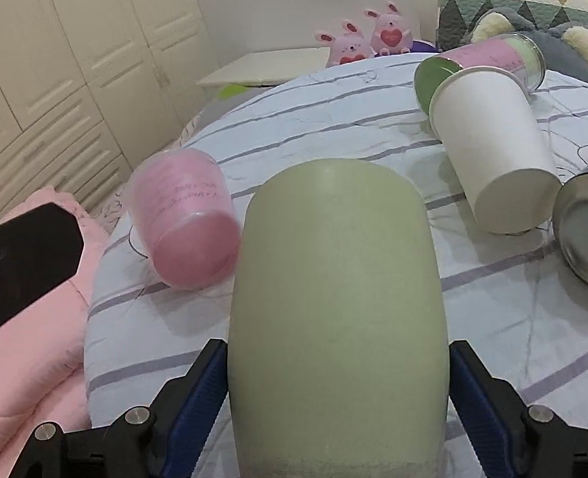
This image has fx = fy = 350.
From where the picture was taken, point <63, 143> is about 1376 millimeters away.
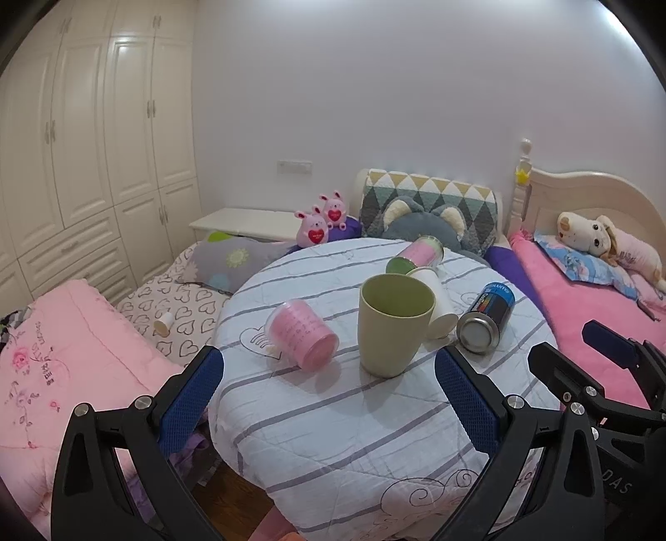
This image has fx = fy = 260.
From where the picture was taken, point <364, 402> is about 240 millimeters away.
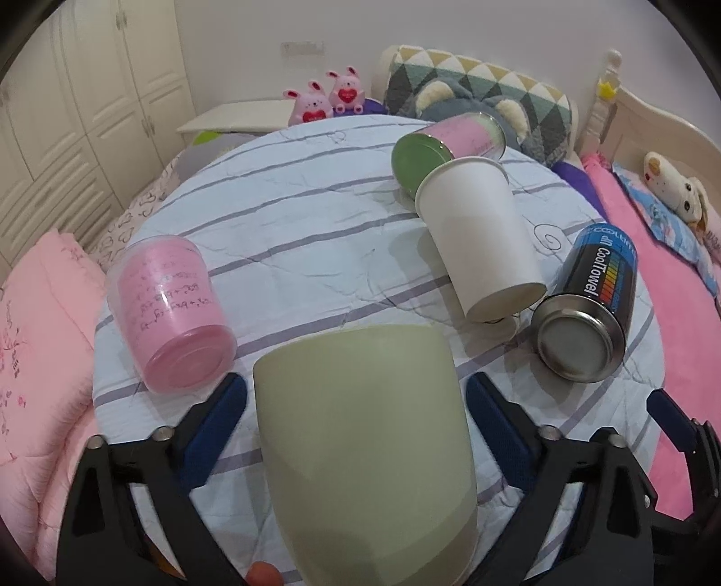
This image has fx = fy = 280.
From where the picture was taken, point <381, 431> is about 65 millimeters away.
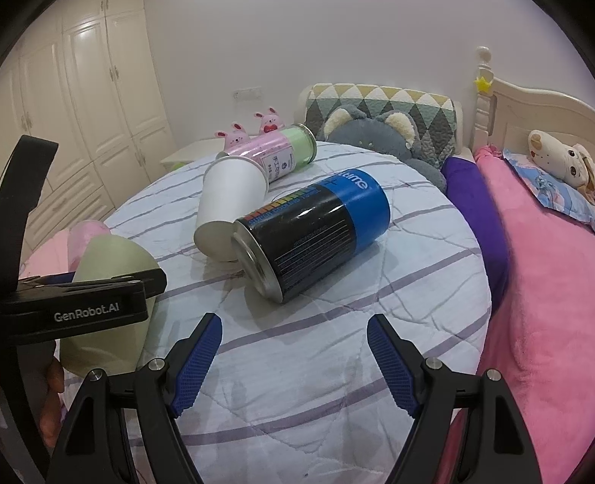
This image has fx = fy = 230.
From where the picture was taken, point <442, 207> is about 231 millimeters away.
